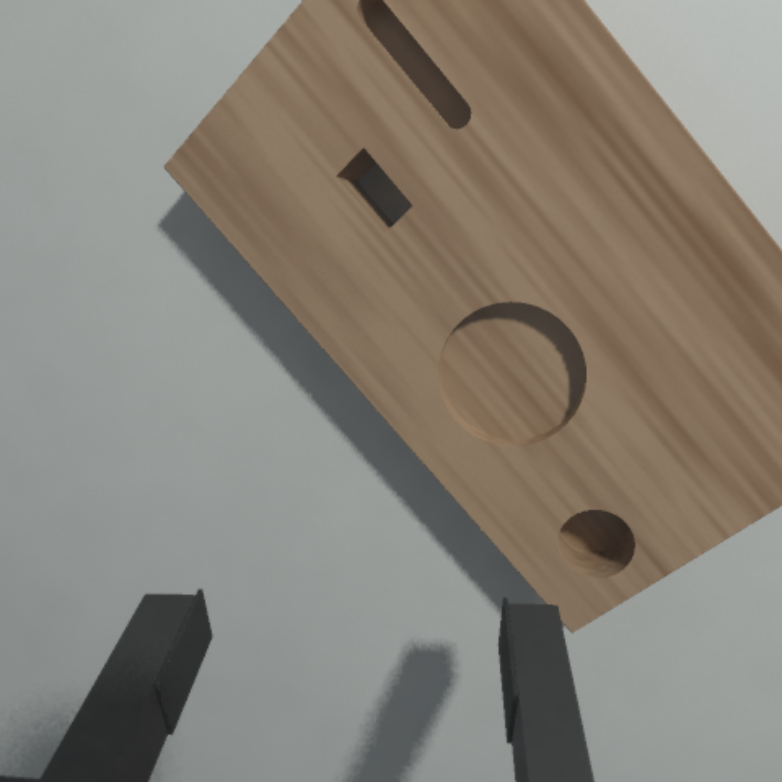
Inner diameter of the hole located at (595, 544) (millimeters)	18
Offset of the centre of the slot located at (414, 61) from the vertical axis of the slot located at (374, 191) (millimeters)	27
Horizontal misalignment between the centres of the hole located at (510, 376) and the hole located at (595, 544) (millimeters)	46
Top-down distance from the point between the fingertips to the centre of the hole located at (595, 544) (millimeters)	52
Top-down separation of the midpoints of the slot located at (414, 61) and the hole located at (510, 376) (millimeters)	70
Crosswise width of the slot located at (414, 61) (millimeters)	6
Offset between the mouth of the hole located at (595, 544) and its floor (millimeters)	13
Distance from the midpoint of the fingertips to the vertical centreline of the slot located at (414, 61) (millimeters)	115
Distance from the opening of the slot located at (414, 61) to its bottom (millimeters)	6
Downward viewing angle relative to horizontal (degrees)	69
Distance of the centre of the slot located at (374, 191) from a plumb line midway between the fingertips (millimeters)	89
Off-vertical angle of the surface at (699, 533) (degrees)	90
